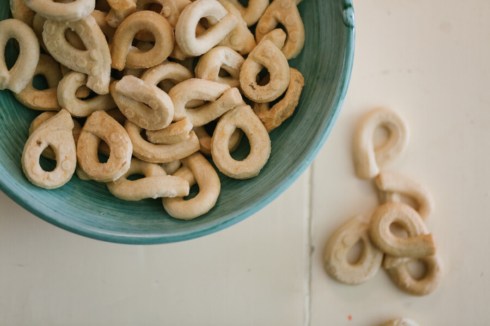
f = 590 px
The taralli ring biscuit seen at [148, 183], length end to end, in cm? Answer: around 4.0 centimeters
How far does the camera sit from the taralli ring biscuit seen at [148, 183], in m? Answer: 0.291 meters or so.
